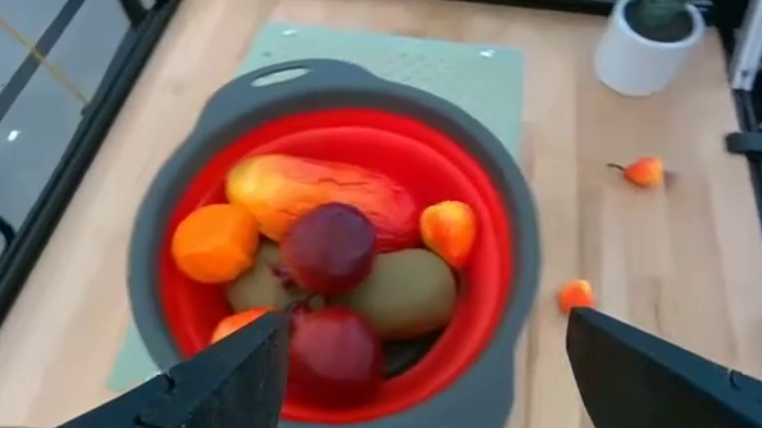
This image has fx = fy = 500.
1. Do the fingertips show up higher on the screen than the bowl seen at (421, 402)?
Yes.
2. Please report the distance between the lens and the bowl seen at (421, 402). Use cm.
From the viewpoint of this photo, the bowl seen at (421, 402) is 20.3cm away.
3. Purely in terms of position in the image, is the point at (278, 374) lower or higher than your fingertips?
The point at (278, 374) is lower in the image.
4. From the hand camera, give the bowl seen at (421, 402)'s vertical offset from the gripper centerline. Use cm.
Relative to where the jaws point in the wrist view, the bowl seen at (421, 402) is 7.7cm down.
